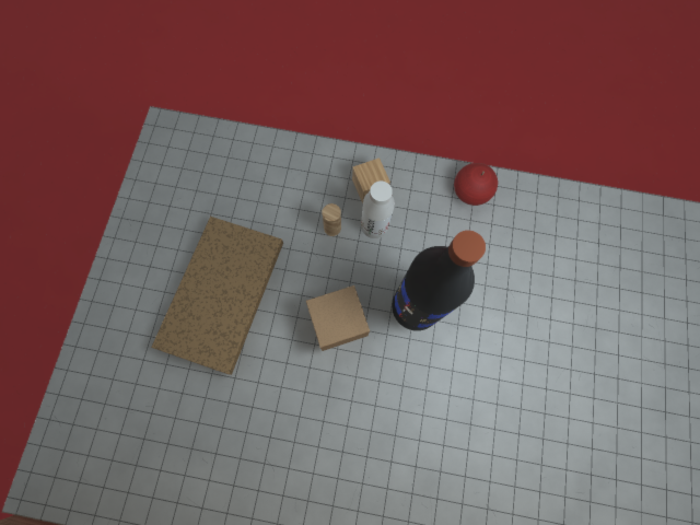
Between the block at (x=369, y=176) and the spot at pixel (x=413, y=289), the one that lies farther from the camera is the block at (x=369, y=176).
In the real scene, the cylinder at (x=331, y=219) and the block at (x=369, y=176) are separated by 0.103 m, point to point.
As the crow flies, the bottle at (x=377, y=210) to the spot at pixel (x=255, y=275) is 0.214 m.
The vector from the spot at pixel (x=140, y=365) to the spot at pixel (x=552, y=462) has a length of 0.614 m.
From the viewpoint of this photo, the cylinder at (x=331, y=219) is 0.651 m away.
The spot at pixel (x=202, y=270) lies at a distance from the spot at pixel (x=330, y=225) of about 0.208 m.
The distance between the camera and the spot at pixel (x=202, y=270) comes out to 0.677 m.
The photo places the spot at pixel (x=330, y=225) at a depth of 0.670 m.
